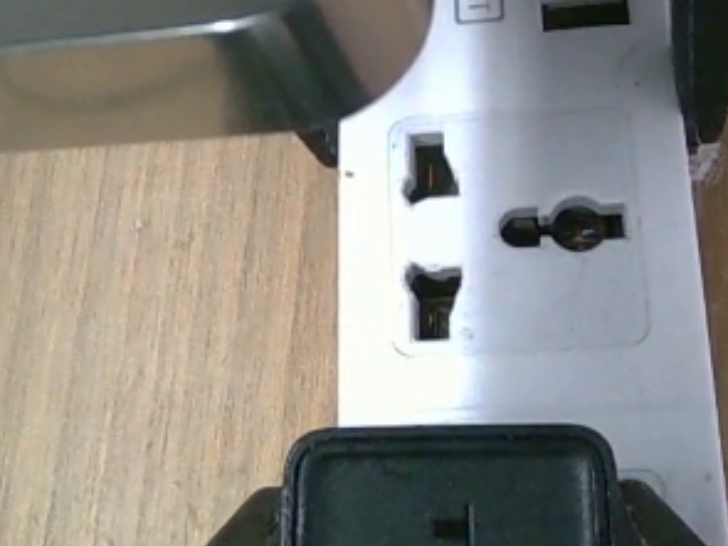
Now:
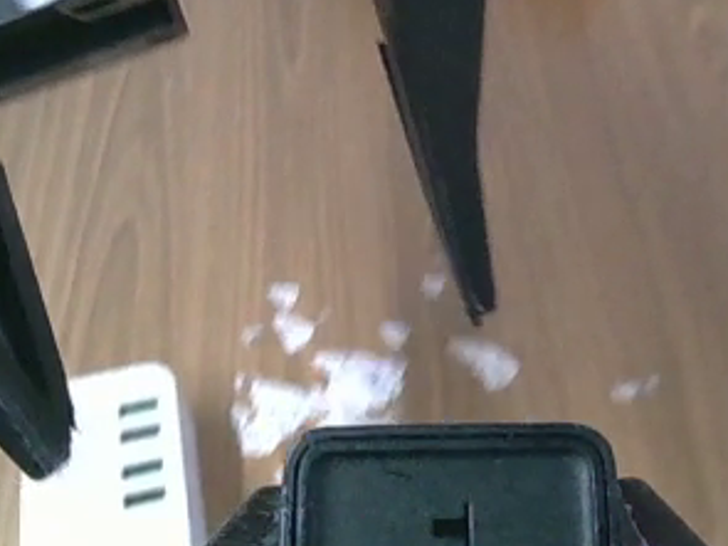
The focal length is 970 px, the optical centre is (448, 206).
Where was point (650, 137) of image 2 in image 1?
out of view
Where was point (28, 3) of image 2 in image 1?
moved
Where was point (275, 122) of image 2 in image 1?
out of view
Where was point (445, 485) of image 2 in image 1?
moved
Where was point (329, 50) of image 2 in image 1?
out of view
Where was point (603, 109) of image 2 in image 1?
out of view
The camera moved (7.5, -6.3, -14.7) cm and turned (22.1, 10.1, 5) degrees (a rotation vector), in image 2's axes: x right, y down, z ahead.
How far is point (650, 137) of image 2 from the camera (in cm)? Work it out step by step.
Same point in image 1: out of view, so can't triangulate
Estimated depth ≈ 43.3 cm
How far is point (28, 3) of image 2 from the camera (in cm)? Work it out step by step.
Same point in image 1: it moved, so can't triangulate
Estimated depth ≈ 9.6 cm
